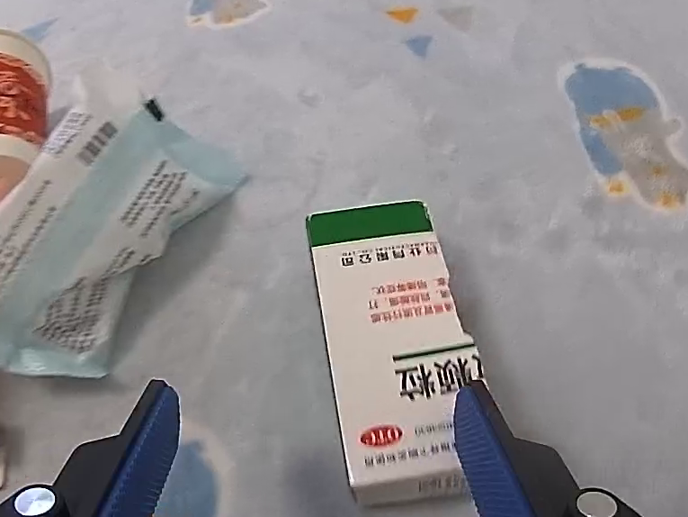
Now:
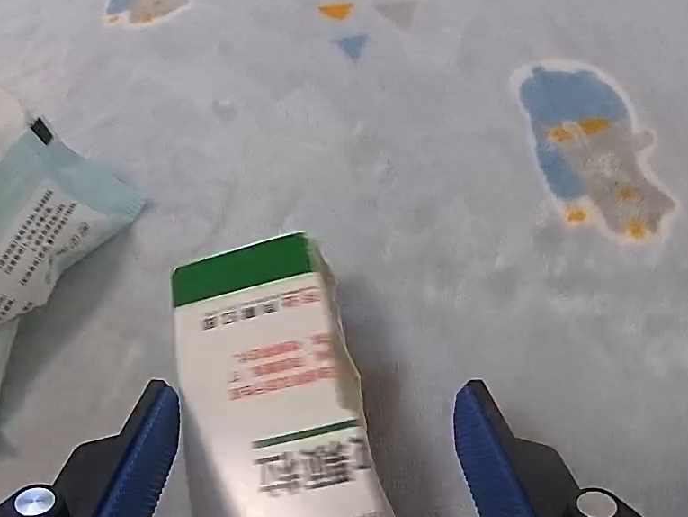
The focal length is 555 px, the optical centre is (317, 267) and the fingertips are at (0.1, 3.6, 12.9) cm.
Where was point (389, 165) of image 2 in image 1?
[457, 145]
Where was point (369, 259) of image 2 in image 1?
[444, 220]
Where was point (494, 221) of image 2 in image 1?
[548, 191]
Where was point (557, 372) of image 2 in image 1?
[603, 310]
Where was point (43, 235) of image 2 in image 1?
[161, 196]
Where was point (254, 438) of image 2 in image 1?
[394, 353]
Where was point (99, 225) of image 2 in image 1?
[206, 192]
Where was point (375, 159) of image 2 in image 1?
[444, 141]
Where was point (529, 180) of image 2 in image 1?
[576, 159]
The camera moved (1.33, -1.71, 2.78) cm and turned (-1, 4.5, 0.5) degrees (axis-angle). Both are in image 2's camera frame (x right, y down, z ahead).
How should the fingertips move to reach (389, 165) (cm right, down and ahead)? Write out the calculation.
Match in image 1: (457, 145)
Lens distortion: too large to triangulate
Estimated depth ≈ 18.0 cm
Right of the camera = (x - centre x) * depth / focal length = (389 - 317) * 18.0 / 555 = 2.3 cm
Down from the camera = (y - centre y) * depth / focal length = (165 - 267) * 18.0 / 555 = -3.3 cm
Offset = (right, down, depth) - fingertips = (2.3, -3.3, 18.0) - (0.1, 3.6, 12.9) = (2.2, -6.9, 5.1) cm
Between the fingers? no
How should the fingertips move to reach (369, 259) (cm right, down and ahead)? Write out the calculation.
Match in image 1: (444, 220)
Lens distortion: small
Without the rotation = (444, 220) rotated by (1, -4.5, -0.5) degrees = (399, 210)
Disparity in y = 210 - 259 = -49 px
Pixels from centre = 210 - 267 = -57 px
Depth = (focal length * move down - pixels from centre * move ahead) / disparity = (555 * (-1.71) - (-57) * 2.78) / (-49) = (-949.05 - (-158.46)) / (-49) = -790.59 / (-49) = 16.1 cm
Right of the camera = (x - centre x) * depth / focal length = (369 - 317) * 16.1 / 555 = 1.5 cm
Down from the camera = (y - centre y) * depth / focal length = (259 - 267) * 16.1 / 555 = -0.2 cm
Offset = (right, down, depth) - fingertips = (1.5, -0.2, 16.1) - (0.1, 3.6, 12.9) = (1.4, -3.8, 3.2) cm
Between the fingers? no
